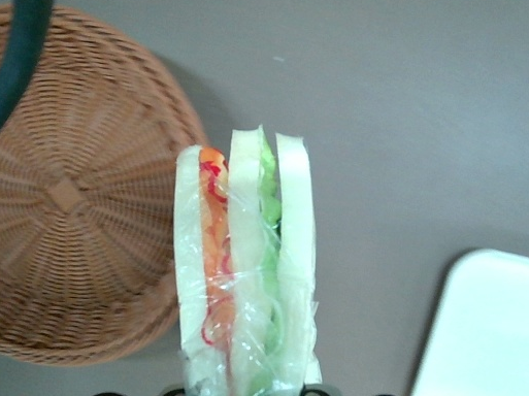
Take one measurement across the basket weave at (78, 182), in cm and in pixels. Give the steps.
Physical size ≈ 28.3 cm
Endpoints: (49, 364), (104, 24)
Size in the image = √((104 − 49)² + (364 − 24)²) = 344 px
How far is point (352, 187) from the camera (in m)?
0.357
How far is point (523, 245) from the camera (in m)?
0.356
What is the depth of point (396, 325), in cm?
37.8
